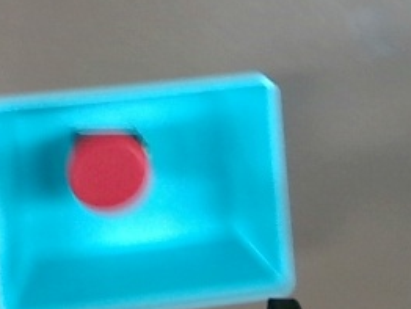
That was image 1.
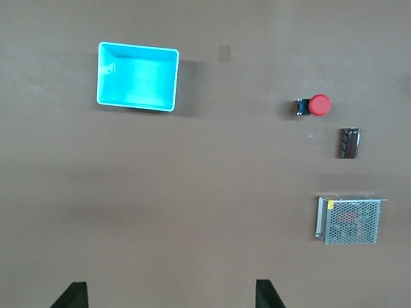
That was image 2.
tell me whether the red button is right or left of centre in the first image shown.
Left.
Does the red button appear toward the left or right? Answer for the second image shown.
Right.
